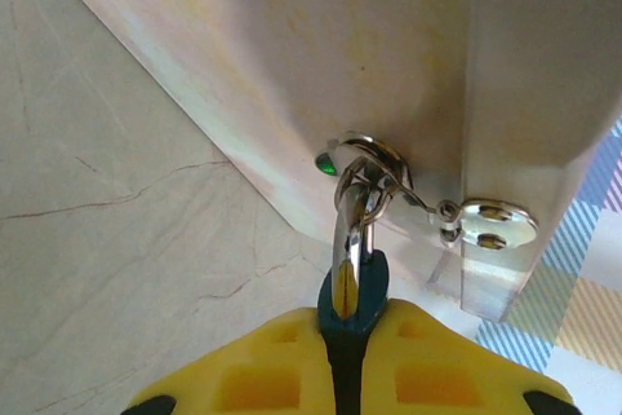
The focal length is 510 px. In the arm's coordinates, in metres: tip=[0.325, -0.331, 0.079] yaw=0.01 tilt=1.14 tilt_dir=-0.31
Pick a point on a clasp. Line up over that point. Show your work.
Clasp: at (369, 154)
Spot straight below the gripper: (110, 230)
Error right in the image ~ 0.014 m
Error up in the image ~ 0.033 m
Image right, in the arm's axes = (cos(yaw), sin(yaw)) = (cos(0.01), sin(0.01)) = (1.000, 0.010)
Image up, in the arm's axes = (-sin(yaw), cos(yaw)) = (-0.010, 1.000)
Move = error right * image right + error up * image up = 0.014 * (1.000, 0.010) + 0.033 * (-0.010, 1.000) = (0.014, 0.033) m
Goal = tip + move = (0.325, -0.331) + (0.014, 0.033) = (0.339, -0.298) m
Distance to move = sqrt(0.014**2 + 0.033**2) = 0.036 m
Lined up before moving (within 0.02 m)? 0.036 >= 0.02, so no
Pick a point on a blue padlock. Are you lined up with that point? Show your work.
Blue padlock: at (356, 288)
Spot straight below the gripper: (110, 230)
Error right in the image ~ 0.002 m
Error up in the image ~ 0.015 m, after correcting for the viewing angle (in raw pixels, the point is below the landing spot)
Image right, in the arm's axes = (cos(yaw), sin(yaw)) = (cos(0.01), sin(0.01)) = (1.000, 0.010)
Image up, in the arm's axes = (-sin(yaw), cos(yaw)) = (-0.010, 1.000)
Move = error right * image right + error up * image up = 0.002 * (1.000, 0.010) + 0.015 * (-0.010, 1.000) = (0.002, 0.015) m
Goal = tip + move = (0.325, -0.331) + (0.002, 0.015) = (0.327, -0.316) m
Distance to move = sqrt(0.002**2 + 0.015**2) = 0.015 m
Lined up (within 0.02 m)? 0.015 < 0.02, so yes
